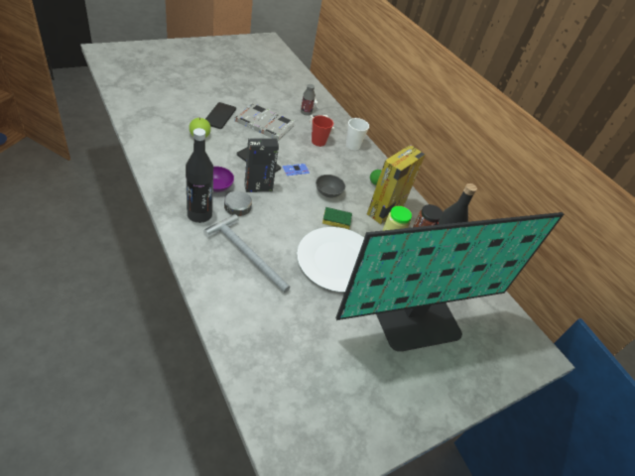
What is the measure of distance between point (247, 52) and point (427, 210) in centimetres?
126.2

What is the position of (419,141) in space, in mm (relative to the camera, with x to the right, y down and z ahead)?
(427, -406, 2034)

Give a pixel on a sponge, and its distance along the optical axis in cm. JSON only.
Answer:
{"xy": [337, 218], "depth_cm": 153.2}

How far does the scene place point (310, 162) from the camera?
1.744 meters

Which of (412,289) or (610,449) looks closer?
(412,289)

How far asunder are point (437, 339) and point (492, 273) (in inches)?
9.03

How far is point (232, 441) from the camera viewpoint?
73.44 inches

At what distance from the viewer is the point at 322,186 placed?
1.655m

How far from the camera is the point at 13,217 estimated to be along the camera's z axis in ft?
7.919

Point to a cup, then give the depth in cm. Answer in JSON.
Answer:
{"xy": [320, 130], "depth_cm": 175.4}

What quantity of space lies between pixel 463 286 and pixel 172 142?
1084mm

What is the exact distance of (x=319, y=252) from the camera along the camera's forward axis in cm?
145.0

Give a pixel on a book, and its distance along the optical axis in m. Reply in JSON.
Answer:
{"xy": [265, 121], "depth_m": 1.835}

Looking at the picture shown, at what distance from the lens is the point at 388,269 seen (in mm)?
1101

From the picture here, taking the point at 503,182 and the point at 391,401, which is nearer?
the point at 391,401

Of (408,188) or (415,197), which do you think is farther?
(415,197)

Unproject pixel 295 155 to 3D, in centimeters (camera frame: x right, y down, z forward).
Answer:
(-8.1, -30.0, 175.7)

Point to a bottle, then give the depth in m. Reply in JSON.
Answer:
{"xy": [308, 100], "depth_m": 1.897}

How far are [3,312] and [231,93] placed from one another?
1343 millimetres

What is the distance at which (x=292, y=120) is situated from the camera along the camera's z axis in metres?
1.870

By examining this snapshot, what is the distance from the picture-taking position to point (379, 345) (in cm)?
126.8
